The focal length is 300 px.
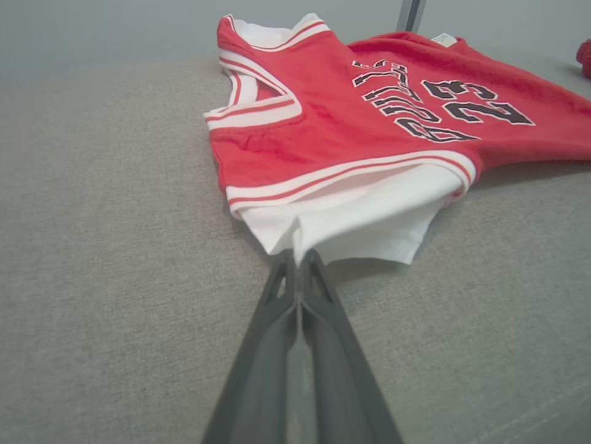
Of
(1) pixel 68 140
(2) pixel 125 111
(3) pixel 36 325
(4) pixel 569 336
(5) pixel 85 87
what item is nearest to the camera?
(3) pixel 36 325

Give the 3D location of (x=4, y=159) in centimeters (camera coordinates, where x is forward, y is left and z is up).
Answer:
(20.2, 19.6, 4.2)

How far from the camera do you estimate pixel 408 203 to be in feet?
0.483

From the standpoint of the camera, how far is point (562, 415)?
0.128m

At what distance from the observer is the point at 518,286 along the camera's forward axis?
0.165 metres

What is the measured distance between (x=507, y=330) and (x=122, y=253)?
20.5cm

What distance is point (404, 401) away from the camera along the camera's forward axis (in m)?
0.126

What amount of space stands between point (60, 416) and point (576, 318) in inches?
10.05

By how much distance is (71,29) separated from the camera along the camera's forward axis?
0.555m

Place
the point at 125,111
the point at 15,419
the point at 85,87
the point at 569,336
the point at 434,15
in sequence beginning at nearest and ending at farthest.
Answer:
the point at 15,419
the point at 569,336
the point at 125,111
the point at 85,87
the point at 434,15

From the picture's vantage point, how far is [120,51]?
0.600 m

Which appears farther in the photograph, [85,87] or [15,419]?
[85,87]

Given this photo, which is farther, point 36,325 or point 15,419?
point 36,325

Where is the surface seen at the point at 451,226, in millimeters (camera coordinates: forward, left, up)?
(185, -98, -3)

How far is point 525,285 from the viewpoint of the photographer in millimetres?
166

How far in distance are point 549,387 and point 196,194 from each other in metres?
0.214

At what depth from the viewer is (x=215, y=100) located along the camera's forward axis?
26.7cm

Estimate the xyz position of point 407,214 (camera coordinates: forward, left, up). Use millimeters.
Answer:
(151, -57, 4)

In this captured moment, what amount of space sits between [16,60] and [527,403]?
84.8cm

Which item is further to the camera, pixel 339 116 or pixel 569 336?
pixel 339 116

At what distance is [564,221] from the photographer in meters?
0.197

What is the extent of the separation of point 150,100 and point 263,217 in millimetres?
187
